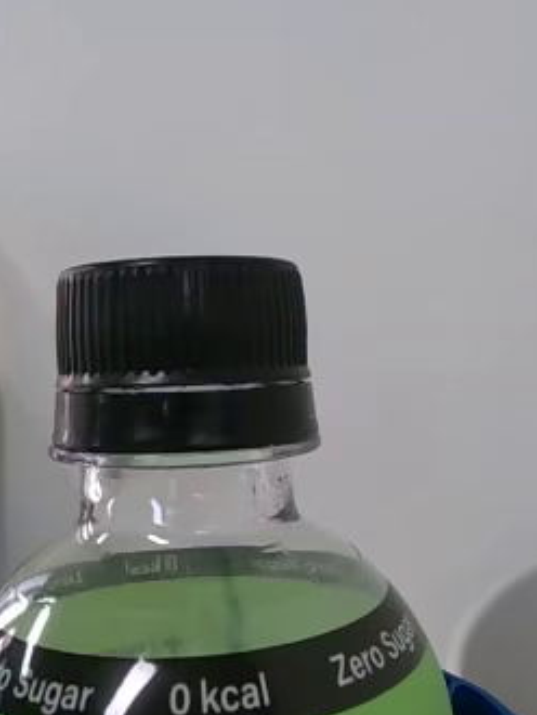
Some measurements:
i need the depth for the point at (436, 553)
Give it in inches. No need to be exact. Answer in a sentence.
The camera sees the point at (436, 553) at a depth of 20 in.
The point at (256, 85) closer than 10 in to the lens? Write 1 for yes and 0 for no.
0
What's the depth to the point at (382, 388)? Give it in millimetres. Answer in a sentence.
Seen from the camera, the point at (382, 388) lies at a depth of 489 mm.
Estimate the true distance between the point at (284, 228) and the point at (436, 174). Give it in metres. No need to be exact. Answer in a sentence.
As the crow flies, the point at (284, 228) to the point at (436, 174) is 0.10 m.
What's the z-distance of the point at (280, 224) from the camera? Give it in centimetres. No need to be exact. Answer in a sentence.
In this image, the depth of the point at (280, 224) is roughly 50 cm.
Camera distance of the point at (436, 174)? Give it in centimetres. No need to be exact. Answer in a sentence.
The point at (436, 174) appears at a camera distance of 43 cm.
